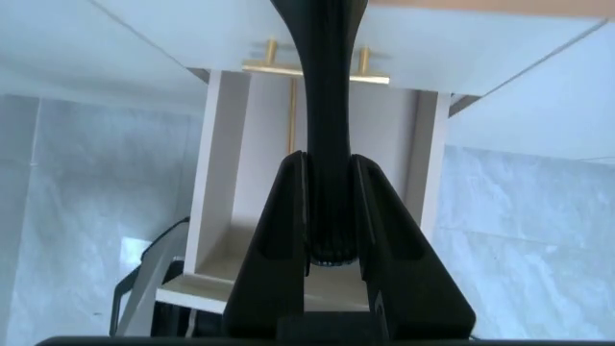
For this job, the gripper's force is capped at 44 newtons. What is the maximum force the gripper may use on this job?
44 newtons
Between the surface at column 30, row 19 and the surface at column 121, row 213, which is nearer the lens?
the surface at column 30, row 19
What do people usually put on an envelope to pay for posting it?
A postage stamp
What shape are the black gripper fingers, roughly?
Tapered, roughly triangular
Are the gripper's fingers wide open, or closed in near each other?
Closed in near each other
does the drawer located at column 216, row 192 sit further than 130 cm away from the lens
nope
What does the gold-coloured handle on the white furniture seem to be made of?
Metal
